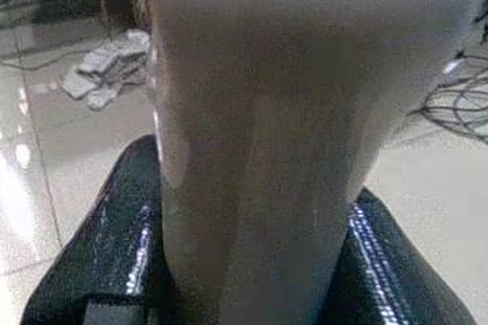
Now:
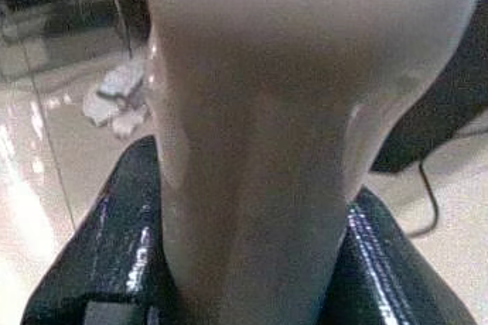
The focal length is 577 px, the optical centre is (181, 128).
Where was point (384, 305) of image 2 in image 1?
on the gripper
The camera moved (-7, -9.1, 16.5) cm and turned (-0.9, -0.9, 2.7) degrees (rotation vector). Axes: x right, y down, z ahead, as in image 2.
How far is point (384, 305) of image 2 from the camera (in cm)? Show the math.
Match in image 1: it moves with the camera, so can't triangulate
Estimated depth ≈ 5.9 cm
